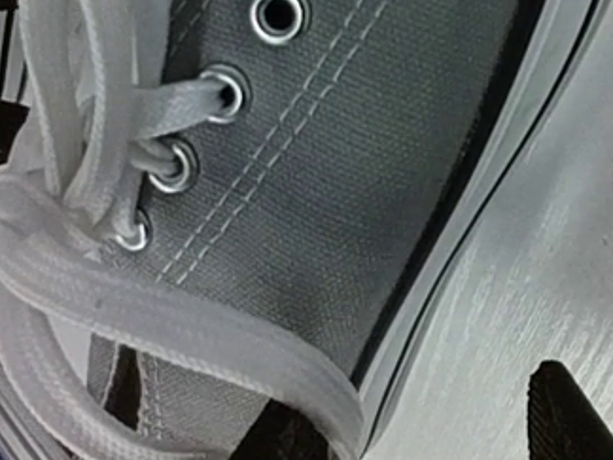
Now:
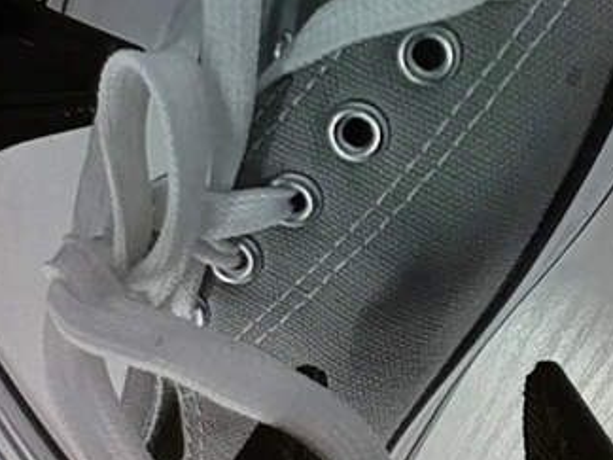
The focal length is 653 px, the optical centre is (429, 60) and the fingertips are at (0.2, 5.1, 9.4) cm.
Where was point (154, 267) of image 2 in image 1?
[87, 179]
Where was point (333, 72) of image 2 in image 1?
out of view
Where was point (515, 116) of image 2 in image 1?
out of view
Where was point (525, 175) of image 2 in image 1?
[454, 45]
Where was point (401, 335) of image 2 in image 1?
[342, 234]
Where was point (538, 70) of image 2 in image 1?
out of view
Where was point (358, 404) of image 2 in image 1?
[306, 318]
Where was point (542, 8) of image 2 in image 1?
out of view
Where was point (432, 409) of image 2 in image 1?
[400, 340]
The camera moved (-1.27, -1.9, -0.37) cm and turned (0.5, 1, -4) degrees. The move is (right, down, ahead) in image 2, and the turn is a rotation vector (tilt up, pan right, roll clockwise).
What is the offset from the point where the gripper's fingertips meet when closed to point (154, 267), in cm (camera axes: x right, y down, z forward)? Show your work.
Same point in image 1: (87, 179)
Lens distortion: too large to triangulate
Depth ≈ 9.7 cm
Right of the camera ≈ -4.5 cm
Down from the camera ≈ 3.4 cm
From the fingertips = (right, down, depth) − fingertips = (-4.5, 3.4, 9.7) − (0.2, 5.1, 9.4) = (-4.7, -1.7, 0.3) cm
Is that point where the fingertips would close? maybe
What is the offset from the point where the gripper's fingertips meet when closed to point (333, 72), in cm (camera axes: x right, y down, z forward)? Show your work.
Same point in image 1: out of view, so can't triangulate
Depth ≈ 9.8 cm
Right of the camera = (x − centre x) × depth ÷ focal length = (333 − 429) × 9.8 ÷ 653 = -1.4 cm
Down from the camera = (y − centre y) × depth ÷ focal length = (72 − 60) × 9.8 ÷ 653 = 0.2 cm
From the fingertips = (right, down, depth) − fingertips = (-1.4, 0.2, 9.8) − (0.2, 5.1, 9.4) = (-1.6, -4.9, 0.4) cm
Is that point where the fingertips would close? no
